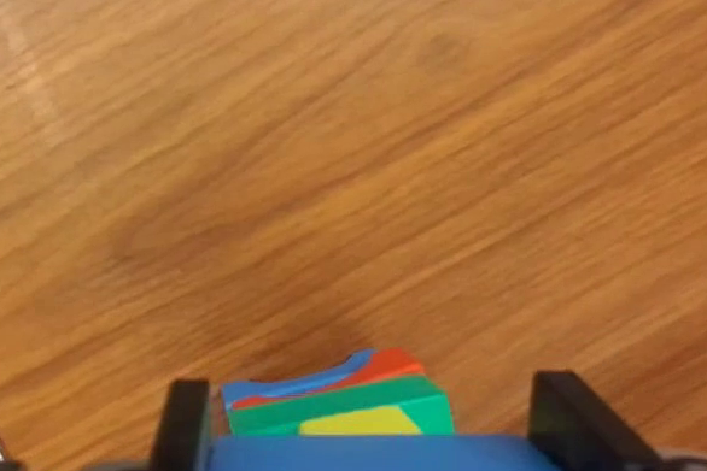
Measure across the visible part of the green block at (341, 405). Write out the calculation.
Actual span ≈ 5.8 cm
Endpoints: (255, 406), (449, 405)
Span in pixels = √((449 − 255)² + (406 − 405)²) = 194 px
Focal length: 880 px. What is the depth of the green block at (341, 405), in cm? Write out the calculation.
Distance from the camera = focal length × actual span / span in pixels = 880 × 5.8 / 194 = 26.3 cm
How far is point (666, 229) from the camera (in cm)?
32.7
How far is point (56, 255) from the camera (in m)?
0.320
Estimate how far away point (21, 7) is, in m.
0.305
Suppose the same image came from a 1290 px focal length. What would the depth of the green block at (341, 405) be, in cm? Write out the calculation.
Distance from the camera = focal length × actual span / span in pixels = 1290 × 5.8 / 194 = 38.6 cm
